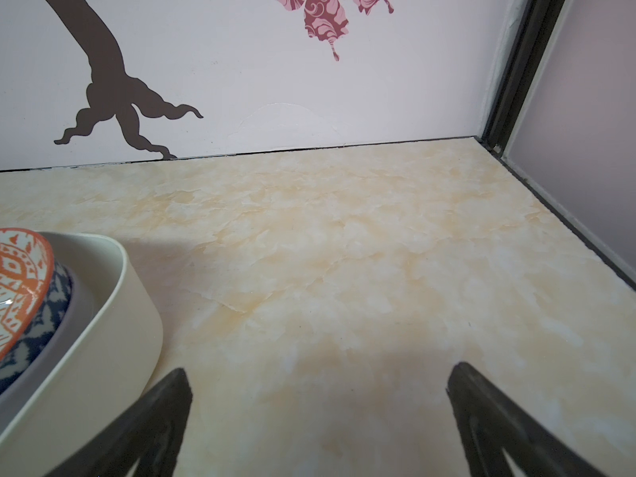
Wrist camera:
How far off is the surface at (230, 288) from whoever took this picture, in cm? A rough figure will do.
Close to 25 cm.
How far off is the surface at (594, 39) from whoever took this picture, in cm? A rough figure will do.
Close to 29 cm.
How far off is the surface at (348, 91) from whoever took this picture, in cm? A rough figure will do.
Close to 42 cm.
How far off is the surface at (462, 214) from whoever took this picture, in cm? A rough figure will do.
Close to 29 cm.
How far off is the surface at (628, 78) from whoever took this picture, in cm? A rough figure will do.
Close to 26 cm.
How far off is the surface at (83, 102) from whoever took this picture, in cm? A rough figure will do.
Close to 42 cm.
